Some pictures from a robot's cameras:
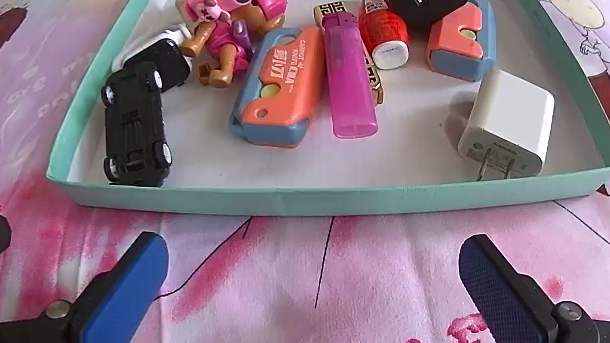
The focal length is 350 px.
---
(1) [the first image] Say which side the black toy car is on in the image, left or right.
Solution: left
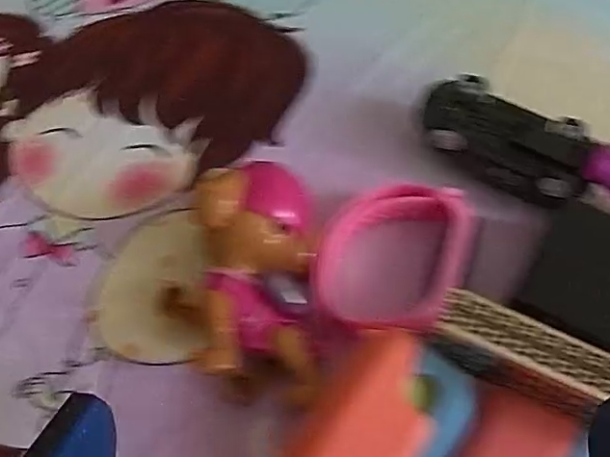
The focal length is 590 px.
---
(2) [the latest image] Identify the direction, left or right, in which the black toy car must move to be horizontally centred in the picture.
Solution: left
